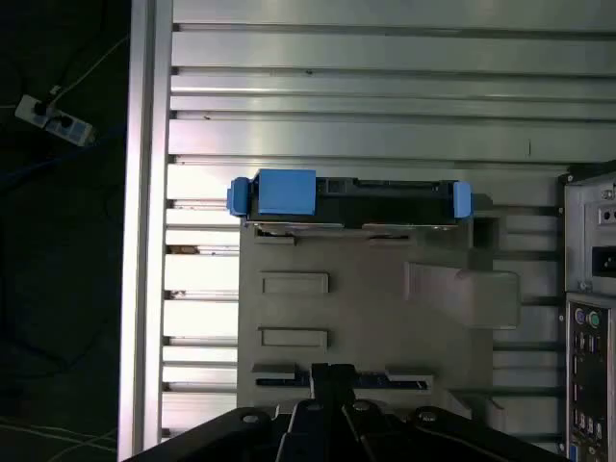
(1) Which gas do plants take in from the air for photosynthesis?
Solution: Carbon dioxide
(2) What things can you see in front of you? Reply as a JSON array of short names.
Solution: ["ribbed metal table", "grey fixture", "black part with blue ends", "power strip", "cables", "metal case with ports", "black gripper"]
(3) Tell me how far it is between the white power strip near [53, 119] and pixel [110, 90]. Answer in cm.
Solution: approx 18.5 cm
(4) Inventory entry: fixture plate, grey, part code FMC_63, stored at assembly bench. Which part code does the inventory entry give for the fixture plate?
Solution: FMC_63
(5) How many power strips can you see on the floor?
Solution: There is one power strip on the floor.
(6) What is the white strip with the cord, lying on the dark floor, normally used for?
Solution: It is used to supply mains power to several electrical devices from one outlet.
